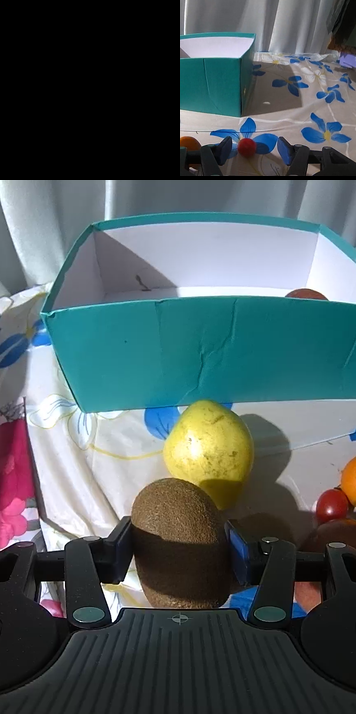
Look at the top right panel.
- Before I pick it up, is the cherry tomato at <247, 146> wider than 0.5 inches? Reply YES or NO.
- YES
